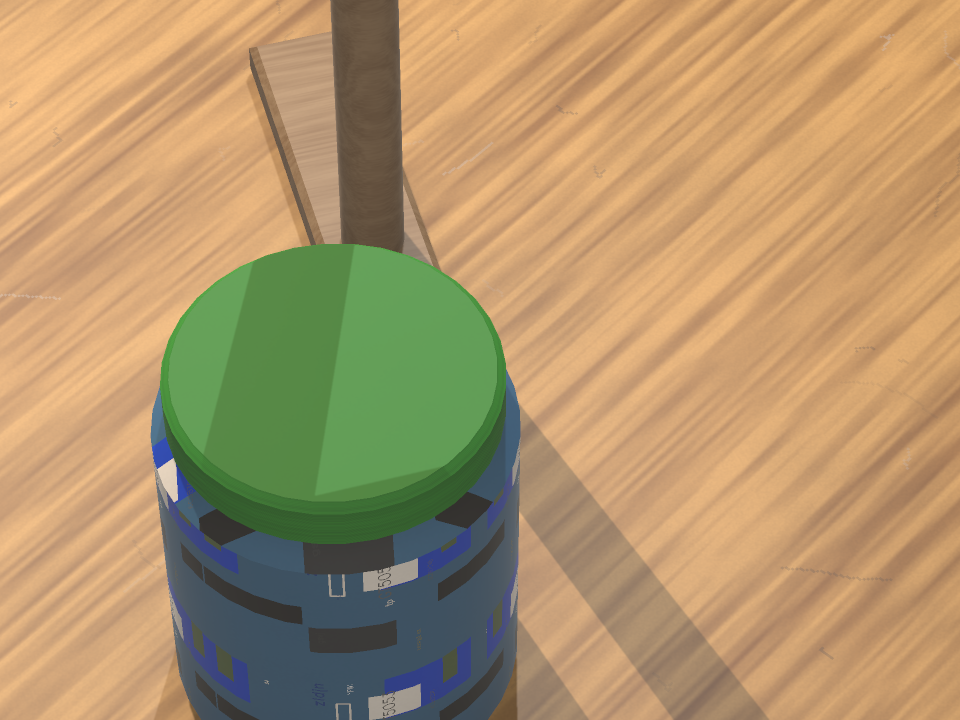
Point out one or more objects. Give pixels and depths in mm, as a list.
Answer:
- jar (339, 492): 768 mm

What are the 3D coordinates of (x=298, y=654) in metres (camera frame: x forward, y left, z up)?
(0.805, 0.042, -0.068)

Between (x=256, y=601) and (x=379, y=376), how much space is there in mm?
58

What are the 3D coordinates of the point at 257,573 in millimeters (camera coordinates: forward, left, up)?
(784, 50, -48)

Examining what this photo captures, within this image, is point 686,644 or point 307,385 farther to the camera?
point 686,644

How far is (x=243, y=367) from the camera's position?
790 millimetres

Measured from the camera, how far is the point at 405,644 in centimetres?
80.6

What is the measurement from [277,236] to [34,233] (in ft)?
0.22

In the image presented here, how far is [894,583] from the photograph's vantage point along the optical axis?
2.925ft

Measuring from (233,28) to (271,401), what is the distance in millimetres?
254

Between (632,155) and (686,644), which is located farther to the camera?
(632,155)

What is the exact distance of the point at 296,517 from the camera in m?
0.77

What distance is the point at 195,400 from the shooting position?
784 millimetres

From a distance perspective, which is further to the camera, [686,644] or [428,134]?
[428,134]

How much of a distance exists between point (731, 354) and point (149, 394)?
15.6cm

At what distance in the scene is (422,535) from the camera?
0.78m

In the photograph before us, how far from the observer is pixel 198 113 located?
993 mm

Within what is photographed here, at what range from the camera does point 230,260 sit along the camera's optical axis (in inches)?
37.75
